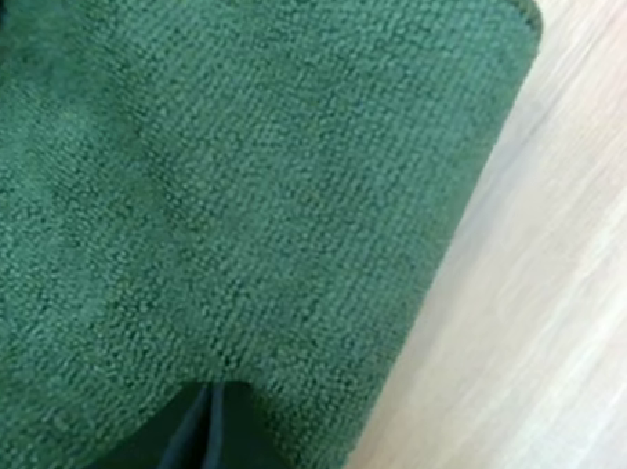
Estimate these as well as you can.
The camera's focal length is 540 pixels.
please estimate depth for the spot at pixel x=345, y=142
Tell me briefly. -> Roughly 12.4 centimeters from the viewpoint.
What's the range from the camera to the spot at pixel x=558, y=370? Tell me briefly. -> Estimated at 13.1 centimeters.
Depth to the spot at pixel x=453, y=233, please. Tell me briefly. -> 12.7 centimeters from the camera.
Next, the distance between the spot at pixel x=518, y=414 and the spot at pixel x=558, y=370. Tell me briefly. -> About 1.5 centimeters.
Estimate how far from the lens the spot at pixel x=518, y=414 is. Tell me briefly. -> 12.9 centimeters, roughly.
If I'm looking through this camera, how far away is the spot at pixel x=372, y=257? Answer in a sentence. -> It's about 11.9 centimeters away.
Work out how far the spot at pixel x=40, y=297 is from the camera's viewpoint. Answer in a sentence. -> Its depth is about 11.9 centimeters.
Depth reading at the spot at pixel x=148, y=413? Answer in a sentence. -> It's about 11.3 centimeters away.
